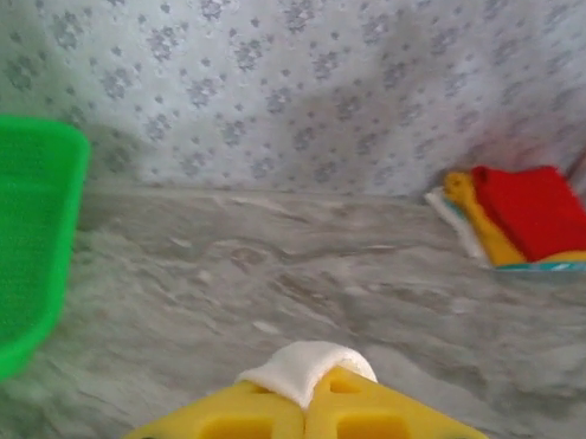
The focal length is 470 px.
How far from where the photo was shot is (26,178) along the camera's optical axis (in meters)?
0.663

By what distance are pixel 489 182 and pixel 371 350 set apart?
405mm

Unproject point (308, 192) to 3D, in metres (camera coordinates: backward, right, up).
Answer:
(-0.847, 0.028, 0.049)

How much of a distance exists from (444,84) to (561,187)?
357mm

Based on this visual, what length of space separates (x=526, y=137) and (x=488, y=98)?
0.484 feet

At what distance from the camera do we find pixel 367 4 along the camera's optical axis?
0.631m

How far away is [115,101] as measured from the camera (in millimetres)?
649

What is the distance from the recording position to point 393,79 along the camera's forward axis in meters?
0.723

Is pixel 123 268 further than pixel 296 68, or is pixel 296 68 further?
pixel 296 68

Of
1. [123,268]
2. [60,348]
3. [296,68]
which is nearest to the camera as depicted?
[60,348]

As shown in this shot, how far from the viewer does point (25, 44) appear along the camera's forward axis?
573 mm

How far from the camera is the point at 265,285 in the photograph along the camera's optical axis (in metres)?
0.645

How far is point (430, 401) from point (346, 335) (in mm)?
130

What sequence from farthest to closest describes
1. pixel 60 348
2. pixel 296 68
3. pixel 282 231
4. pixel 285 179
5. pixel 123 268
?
pixel 285 179
pixel 282 231
pixel 296 68
pixel 123 268
pixel 60 348

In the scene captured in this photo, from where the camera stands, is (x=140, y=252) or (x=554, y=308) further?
(x=554, y=308)

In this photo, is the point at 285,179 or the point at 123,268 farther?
the point at 285,179

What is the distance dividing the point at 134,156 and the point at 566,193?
2.625 ft

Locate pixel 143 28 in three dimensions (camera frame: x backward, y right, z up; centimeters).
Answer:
(-59.1, -19.1, 24.4)

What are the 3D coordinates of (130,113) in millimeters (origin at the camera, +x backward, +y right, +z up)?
(-667, -233, 153)

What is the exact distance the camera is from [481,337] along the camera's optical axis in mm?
669

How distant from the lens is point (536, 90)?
2.625 ft

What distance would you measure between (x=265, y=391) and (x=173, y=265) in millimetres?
578

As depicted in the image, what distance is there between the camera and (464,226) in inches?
32.63
